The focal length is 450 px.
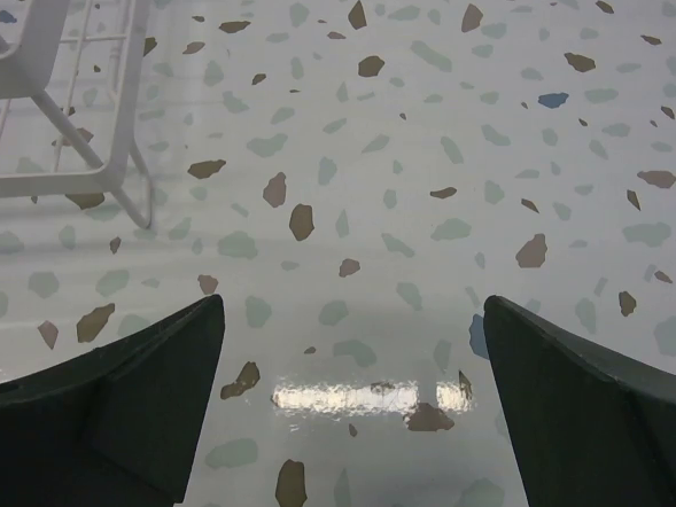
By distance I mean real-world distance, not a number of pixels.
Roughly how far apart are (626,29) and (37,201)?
1.204 feet

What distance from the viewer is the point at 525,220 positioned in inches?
8.96

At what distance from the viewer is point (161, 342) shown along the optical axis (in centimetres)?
10.5

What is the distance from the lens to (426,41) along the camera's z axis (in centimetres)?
28.0

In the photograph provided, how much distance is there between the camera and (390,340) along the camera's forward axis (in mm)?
203

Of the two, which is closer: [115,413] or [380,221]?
[115,413]

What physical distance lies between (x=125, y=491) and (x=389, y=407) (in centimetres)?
12.2

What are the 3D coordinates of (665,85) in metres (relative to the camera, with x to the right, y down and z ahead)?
(0.201, -0.103, 0.266)

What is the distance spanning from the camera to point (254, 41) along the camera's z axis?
0.280 m

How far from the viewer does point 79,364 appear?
9.2 cm

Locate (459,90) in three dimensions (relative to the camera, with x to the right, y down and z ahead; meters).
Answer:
(0.072, -0.097, 0.264)

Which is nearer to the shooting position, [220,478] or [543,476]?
[543,476]

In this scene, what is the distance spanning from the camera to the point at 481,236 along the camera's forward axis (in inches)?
8.81

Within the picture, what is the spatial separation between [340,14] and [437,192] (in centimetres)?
14.4

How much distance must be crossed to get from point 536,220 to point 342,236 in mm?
100

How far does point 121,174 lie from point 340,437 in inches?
5.52

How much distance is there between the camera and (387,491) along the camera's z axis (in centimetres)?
17.7

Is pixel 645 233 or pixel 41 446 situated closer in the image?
pixel 41 446

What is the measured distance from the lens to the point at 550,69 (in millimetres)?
271

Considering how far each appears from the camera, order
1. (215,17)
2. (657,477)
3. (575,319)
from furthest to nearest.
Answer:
1. (215,17)
2. (575,319)
3. (657,477)

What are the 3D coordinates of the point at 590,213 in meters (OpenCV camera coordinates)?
(0.132, -0.021, 0.229)

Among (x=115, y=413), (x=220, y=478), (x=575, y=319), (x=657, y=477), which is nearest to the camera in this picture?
(x=657, y=477)

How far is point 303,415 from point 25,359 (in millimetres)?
124
